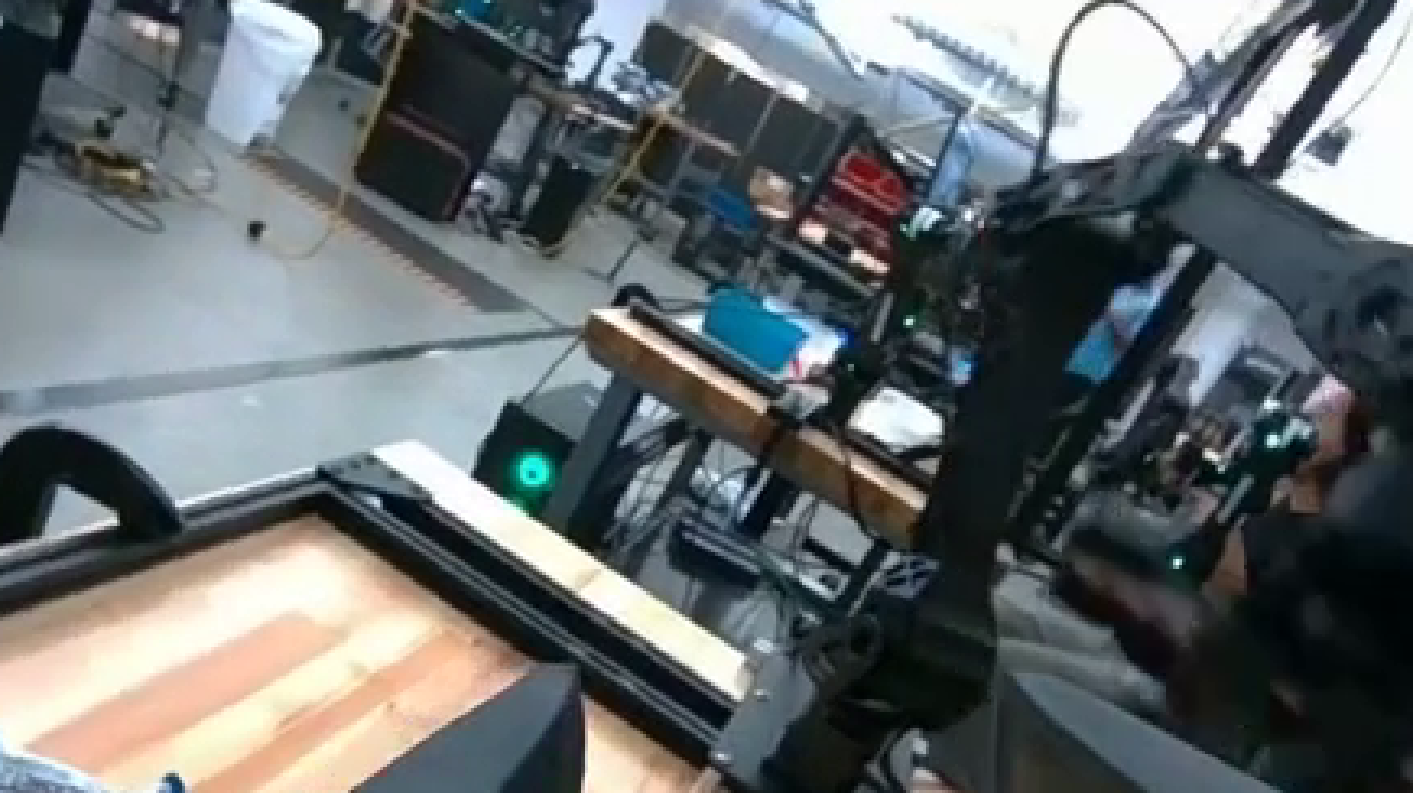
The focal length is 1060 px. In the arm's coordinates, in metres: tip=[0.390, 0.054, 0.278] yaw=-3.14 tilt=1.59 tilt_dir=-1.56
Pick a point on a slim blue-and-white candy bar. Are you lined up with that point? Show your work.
Slim blue-and-white candy bar: at (8, 791)
Where the gripper would land if it went straight down: below the picture
Error right in the picture ≈ -0.163 m
Error up in the picture ≈ 0.233 m
Picture right, in the arm's axes = (cos(yaw), sin(yaw)) = (cos(-3.14), sin(-3.14)) = (-1.000, -0.002)
Picture up, in the arm's axes = (-sin(yaw), cos(yaw)) = (0.002, -1.000)
Move = error right × picture right + error up × picture up = -0.163 × (-1.000, -0.002) + 0.233 × (0.002, -1.000) = (0.163, -0.233) m
New position = tip + move = (0.390, 0.054) + (0.163, -0.233) = (0.553, -0.179) m
Length of the move = √(0.163² + (-0.233)²) = 0.284 m
Lined up (within 0.02 m)? 0.284 ≥ 0.02, so no
